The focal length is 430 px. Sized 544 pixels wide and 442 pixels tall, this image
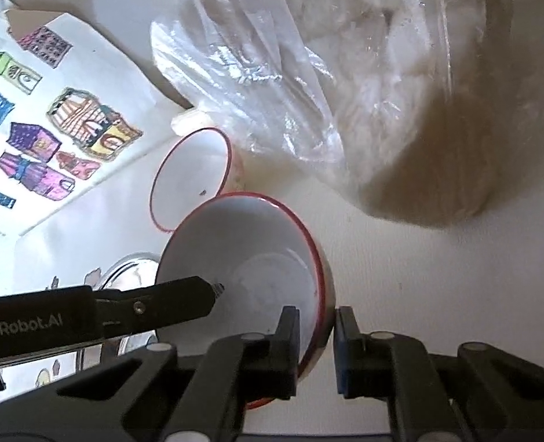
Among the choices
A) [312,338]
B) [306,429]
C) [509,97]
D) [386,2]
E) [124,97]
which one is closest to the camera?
[312,338]

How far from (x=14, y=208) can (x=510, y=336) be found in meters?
0.628

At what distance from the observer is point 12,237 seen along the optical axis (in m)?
0.634

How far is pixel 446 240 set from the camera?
8.57 inches

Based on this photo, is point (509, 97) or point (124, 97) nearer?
point (509, 97)

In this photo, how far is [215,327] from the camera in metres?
0.169

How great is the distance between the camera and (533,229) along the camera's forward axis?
0.188 meters

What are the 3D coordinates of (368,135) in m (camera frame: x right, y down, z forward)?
(0.040, -0.036, 0.176)

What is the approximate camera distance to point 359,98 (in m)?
0.176

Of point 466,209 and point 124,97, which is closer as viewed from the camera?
point 466,209

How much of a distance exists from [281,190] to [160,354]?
228mm

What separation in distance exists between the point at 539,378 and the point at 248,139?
9.26 inches

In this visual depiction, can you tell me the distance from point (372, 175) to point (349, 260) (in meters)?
0.089

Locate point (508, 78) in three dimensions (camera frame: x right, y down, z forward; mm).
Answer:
(115, -71, 180)

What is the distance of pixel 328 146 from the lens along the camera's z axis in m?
0.181

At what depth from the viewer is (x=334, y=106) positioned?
0.581 ft

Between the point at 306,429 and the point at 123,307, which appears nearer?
the point at 123,307

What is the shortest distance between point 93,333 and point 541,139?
23.1 centimetres

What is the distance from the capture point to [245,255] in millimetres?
176

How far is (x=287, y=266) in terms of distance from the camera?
0.537ft

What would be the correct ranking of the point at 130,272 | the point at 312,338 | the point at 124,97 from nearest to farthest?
the point at 312,338, the point at 130,272, the point at 124,97

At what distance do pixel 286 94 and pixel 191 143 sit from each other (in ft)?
0.596

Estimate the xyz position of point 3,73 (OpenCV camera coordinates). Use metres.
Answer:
(-0.261, -0.138, 0.337)
